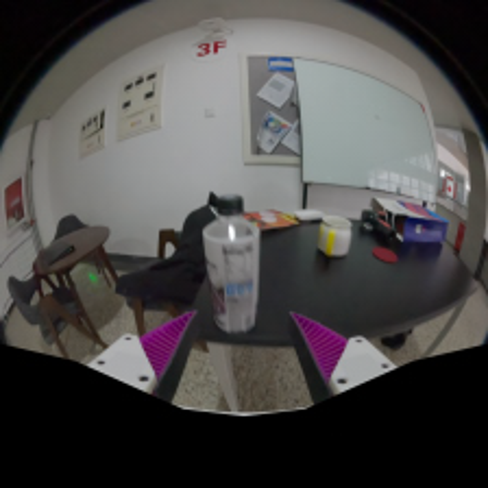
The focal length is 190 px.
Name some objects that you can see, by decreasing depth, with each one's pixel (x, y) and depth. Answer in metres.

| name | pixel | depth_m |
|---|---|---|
| white paper sheet | [293, 140] | 1.244 |
| bulletin board | [249, 127] | 1.237 |
| white paper sheet | [273, 127] | 1.218 |
| white paper sheet | [277, 88] | 1.064 |
| orange magazine | [266, 218] | 0.723 |
| black jacket | [177, 277] | 0.675 |
| red round lid | [384, 253] | 0.451 |
| white jar | [334, 234] | 0.428 |
| clear plastic bottle | [232, 245] | 0.200 |

